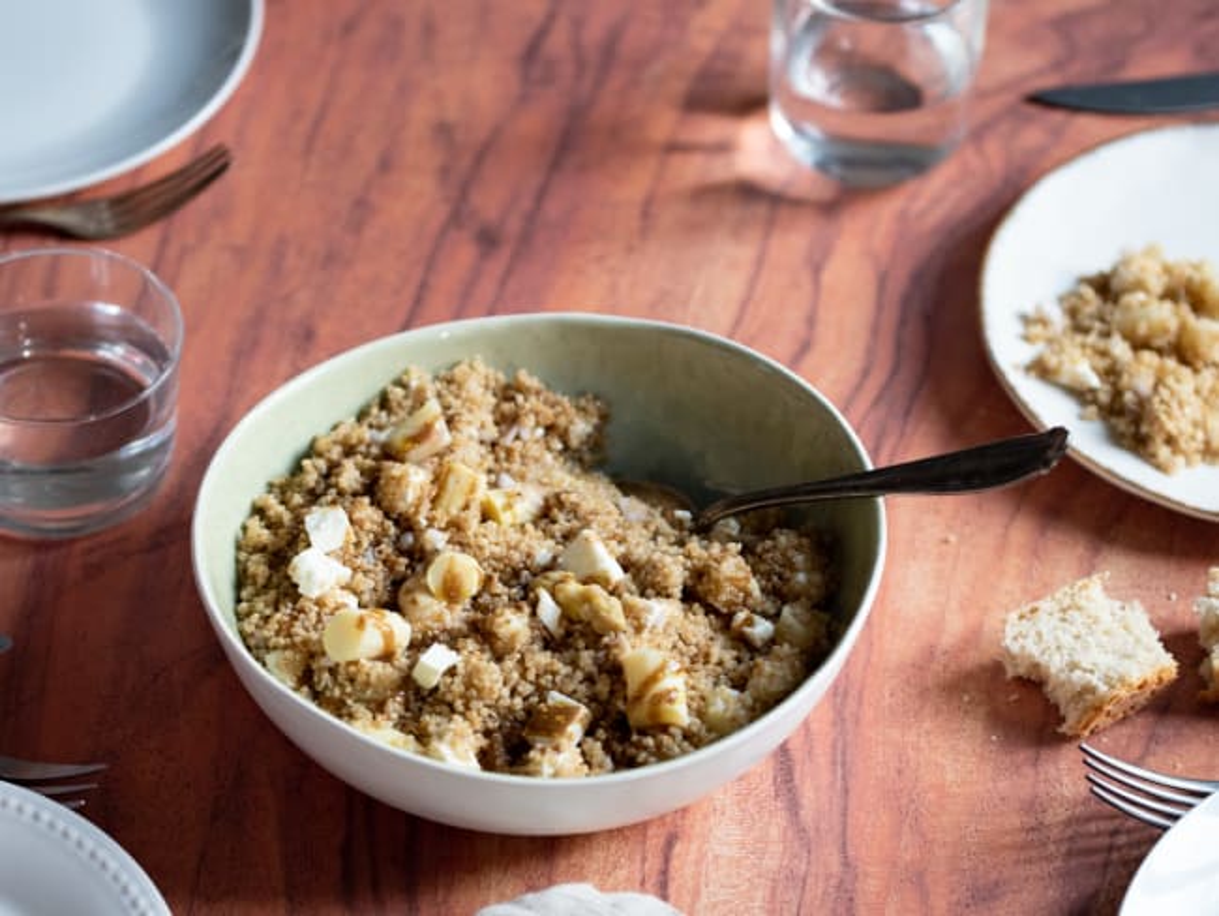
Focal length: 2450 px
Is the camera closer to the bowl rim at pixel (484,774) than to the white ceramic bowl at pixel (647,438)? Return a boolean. true
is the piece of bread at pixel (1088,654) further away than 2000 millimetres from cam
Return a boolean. false
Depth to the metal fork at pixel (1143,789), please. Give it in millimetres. It's 793 millimetres away.
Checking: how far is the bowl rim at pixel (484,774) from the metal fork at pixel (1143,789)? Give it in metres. 0.223 metres
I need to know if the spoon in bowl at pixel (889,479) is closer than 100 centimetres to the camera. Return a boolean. true
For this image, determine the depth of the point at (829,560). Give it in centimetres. It's 82.6 centimetres away.
